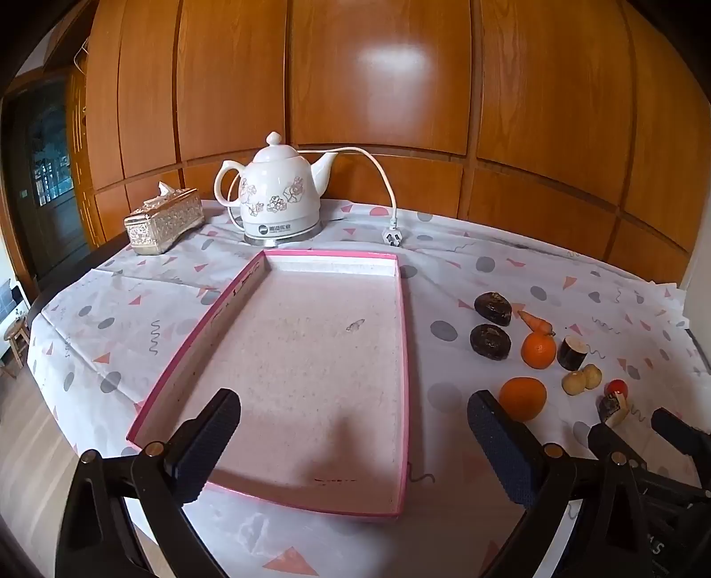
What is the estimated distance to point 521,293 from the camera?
13.89 inches

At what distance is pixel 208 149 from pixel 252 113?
0.553ft

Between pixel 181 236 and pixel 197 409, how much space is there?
491 mm

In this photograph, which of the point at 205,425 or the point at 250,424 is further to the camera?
the point at 250,424

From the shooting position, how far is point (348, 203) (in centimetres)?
53.2

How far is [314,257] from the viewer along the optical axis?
0.36 metres

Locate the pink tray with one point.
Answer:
[402,356]

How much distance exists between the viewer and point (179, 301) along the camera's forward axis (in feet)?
1.05

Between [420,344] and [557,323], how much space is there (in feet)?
0.72

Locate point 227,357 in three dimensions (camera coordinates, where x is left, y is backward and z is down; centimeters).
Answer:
(11.9, -23.8, 4.5)

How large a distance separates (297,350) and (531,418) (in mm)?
214

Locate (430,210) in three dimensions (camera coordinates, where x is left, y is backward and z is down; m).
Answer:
(-0.161, -0.524, -0.206)

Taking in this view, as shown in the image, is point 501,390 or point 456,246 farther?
point 456,246

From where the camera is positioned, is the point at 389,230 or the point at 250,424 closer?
the point at 250,424

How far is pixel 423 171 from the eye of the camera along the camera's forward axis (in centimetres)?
48.3

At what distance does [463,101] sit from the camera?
14.61 inches

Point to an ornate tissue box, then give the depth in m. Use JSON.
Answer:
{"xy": [162, 222], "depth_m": 0.448}

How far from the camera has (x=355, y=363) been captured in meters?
0.24

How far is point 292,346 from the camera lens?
25.2cm

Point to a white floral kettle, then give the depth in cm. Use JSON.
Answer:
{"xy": [280, 191], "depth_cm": 40.3}
